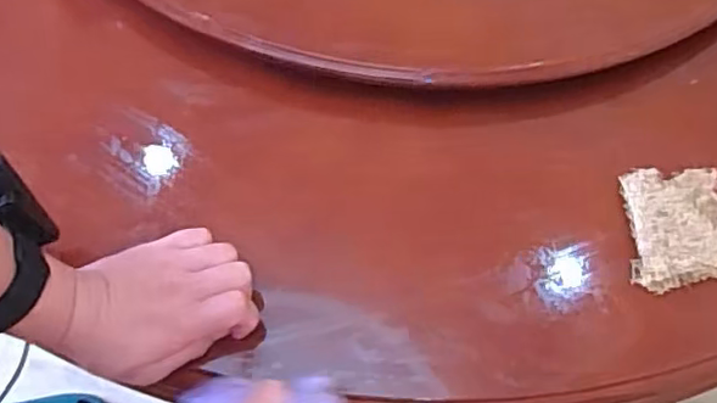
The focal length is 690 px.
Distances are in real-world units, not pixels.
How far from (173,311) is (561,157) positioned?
1.068 feet

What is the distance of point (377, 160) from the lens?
22.47 inches

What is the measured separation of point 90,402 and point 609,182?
39.52 inches

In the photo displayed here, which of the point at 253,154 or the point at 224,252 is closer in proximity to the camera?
the point at 224,252

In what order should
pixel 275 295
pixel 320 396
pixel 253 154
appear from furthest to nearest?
pixel 253 154 > pixel 275 295 > pixel 320 396

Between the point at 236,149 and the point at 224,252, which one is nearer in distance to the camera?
the point at 224,252

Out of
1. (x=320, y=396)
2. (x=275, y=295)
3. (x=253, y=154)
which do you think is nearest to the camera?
(x=320, y=396)

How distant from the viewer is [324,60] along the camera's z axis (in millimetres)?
555

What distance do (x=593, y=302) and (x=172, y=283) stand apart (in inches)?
11.80

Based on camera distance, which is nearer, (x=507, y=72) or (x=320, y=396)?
(x=320, y=396)

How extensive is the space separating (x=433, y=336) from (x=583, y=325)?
10.9 cm

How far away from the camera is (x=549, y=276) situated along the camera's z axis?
0.512 metres

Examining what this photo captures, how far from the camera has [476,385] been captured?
18.63 inches

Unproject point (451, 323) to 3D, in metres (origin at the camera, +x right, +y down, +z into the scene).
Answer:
(0.068, 0.089, 0.498)

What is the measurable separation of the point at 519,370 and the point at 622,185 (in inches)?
6.62

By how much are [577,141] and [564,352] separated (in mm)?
185

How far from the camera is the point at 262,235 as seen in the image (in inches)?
21.27

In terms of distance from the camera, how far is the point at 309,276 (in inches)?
20.63

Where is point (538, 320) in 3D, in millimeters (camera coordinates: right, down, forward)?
(131, 87, 494)

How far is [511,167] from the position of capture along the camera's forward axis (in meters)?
0.566

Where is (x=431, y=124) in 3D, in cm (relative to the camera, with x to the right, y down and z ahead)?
(6.4, -6.6, 59.6)

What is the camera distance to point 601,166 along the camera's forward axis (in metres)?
0.554

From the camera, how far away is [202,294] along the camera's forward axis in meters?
0.468
